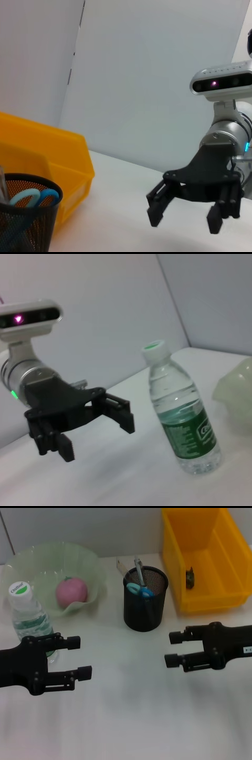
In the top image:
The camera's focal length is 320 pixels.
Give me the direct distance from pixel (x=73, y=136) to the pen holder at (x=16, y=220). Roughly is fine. ~24 cm
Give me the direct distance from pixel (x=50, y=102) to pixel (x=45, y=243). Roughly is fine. ~52 cm
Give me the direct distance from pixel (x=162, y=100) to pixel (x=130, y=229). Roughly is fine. ~40 cm
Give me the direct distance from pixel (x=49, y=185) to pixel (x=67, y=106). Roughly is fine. ~53 cm
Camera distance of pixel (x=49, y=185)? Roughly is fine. ~37 cm
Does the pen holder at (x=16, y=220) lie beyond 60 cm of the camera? no
